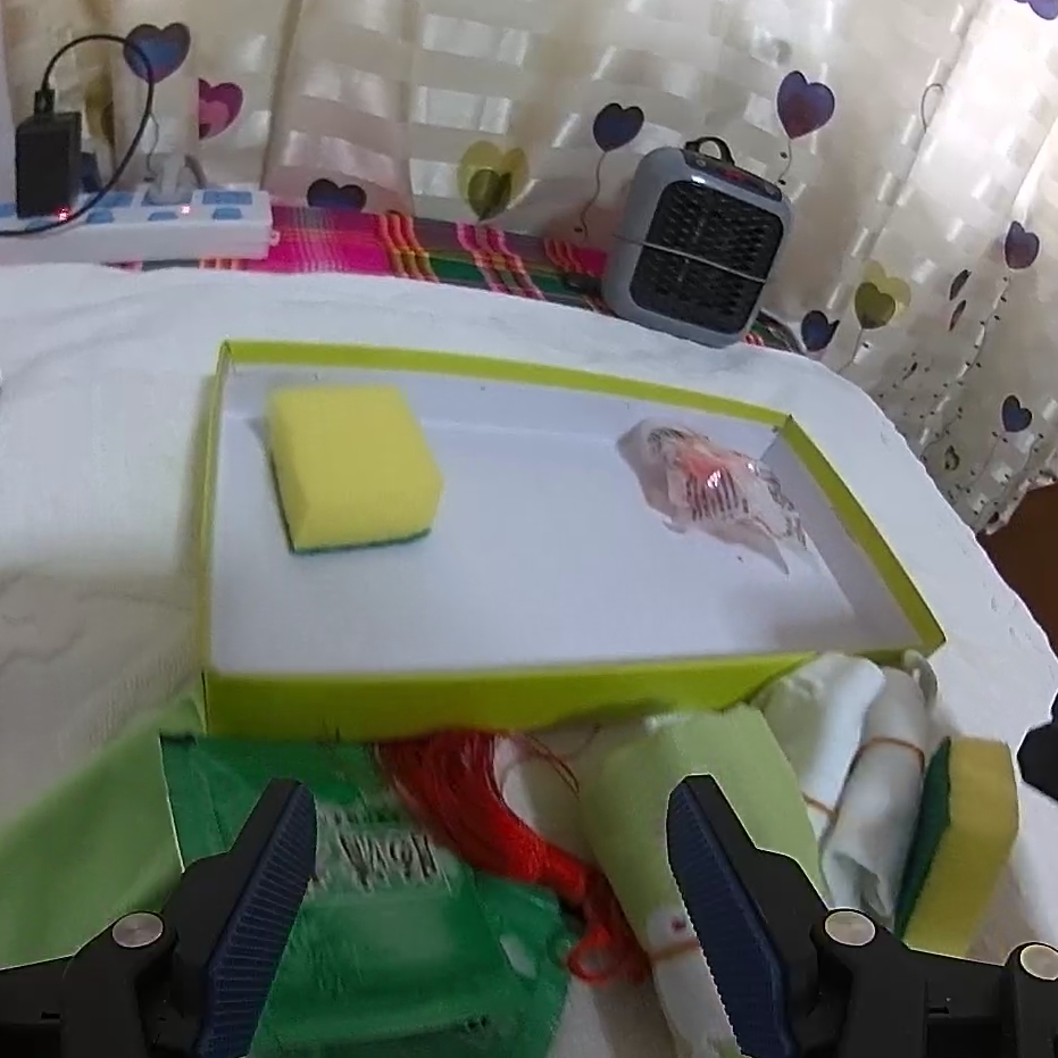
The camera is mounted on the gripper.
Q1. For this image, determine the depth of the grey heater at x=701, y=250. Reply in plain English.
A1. Estimated at 408 millimetres.

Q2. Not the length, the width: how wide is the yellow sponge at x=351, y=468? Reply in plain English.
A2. Close to 52 millimetres.

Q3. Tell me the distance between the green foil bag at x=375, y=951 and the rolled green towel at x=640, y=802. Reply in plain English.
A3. roughly 70 millimetres

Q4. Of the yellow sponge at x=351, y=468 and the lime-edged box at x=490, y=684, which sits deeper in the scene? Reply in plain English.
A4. The yellow sponge.

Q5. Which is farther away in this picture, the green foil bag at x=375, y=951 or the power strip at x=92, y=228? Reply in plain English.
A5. Probably the power strip.

